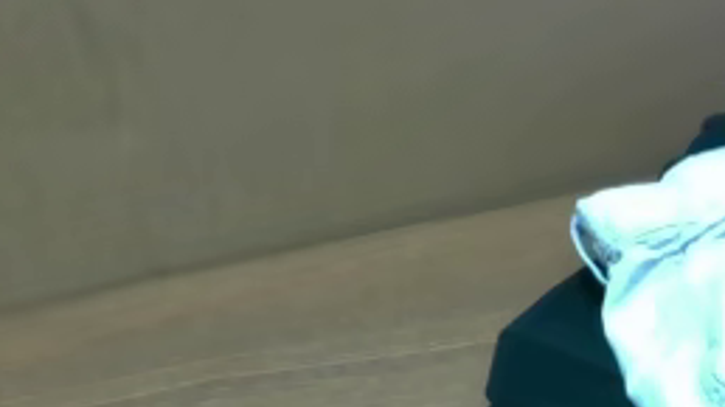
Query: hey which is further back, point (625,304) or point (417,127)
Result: Point (417,127).
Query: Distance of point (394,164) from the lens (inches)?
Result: 24.5 in.
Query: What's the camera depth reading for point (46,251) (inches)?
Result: 24.3 in.
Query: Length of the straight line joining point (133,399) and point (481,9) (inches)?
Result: 12.1 in.
